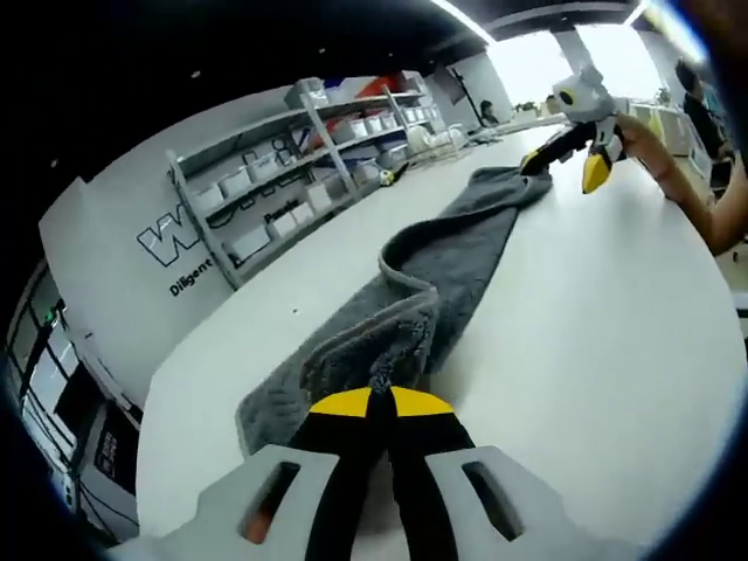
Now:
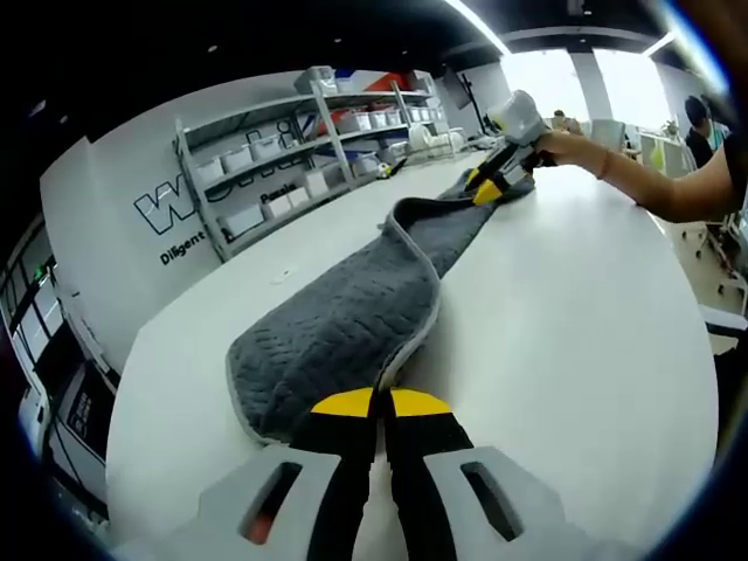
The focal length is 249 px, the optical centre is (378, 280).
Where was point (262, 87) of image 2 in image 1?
[252, 106]
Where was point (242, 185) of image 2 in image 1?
[244, 207]
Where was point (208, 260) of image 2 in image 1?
[219, 286]
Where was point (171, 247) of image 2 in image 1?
[179, 277]
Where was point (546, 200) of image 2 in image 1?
[566, 197]
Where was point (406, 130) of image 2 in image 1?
[403, 132]
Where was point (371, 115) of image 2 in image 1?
[365, 121]
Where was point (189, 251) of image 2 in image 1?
[199, 280]
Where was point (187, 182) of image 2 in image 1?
[188, 211]
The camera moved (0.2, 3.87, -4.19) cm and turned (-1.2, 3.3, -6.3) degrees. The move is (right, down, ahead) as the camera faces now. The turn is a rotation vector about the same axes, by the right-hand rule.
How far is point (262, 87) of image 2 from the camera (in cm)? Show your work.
Same point in image 1: (252, 106)
Lens distortion: too large to triangulate
Depth ≈ 216.4 cm
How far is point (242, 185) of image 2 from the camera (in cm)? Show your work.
Same point in image 1: (244, 207)
Lens distortion: too large to triangulate
Depth ≈ 225.7 cm
